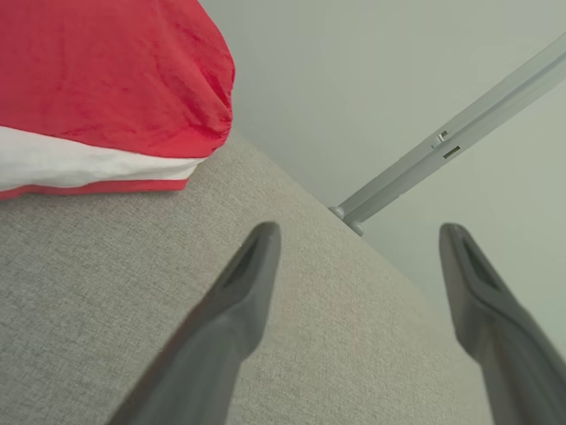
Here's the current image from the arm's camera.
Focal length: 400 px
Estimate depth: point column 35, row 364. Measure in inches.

7.2 in

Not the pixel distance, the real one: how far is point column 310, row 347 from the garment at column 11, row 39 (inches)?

9.7 in

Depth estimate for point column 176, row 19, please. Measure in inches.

10.0 in

